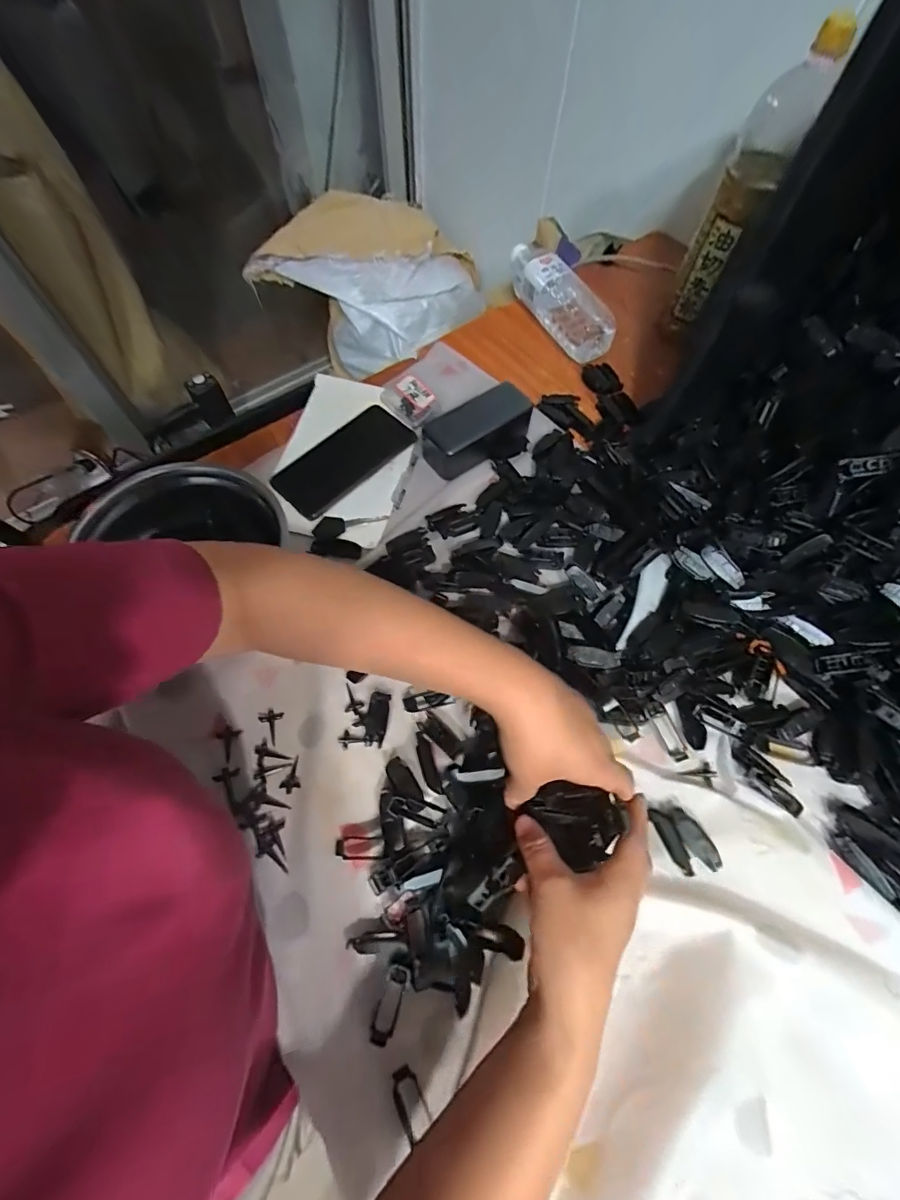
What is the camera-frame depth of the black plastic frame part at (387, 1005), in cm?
34.1
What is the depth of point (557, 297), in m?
0.611
